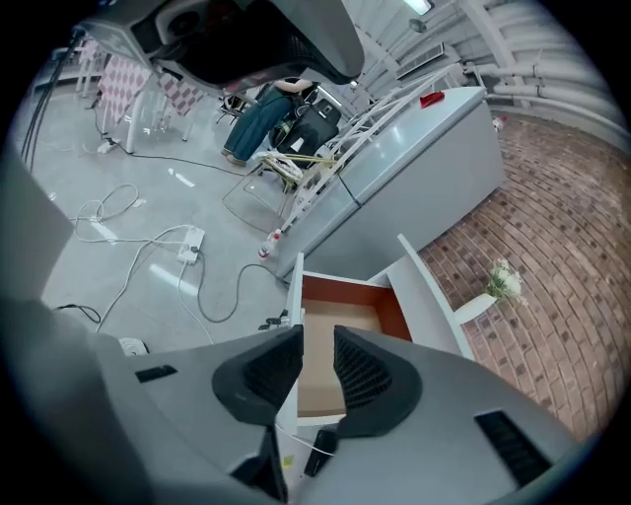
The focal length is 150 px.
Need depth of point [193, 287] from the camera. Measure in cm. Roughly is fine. Approximately 57 cm
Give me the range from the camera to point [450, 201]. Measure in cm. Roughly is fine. Approximately 59 cm
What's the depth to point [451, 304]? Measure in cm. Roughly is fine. Approximately 58 cm
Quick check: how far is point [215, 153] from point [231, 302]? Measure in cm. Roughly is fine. Approximately 171 cm
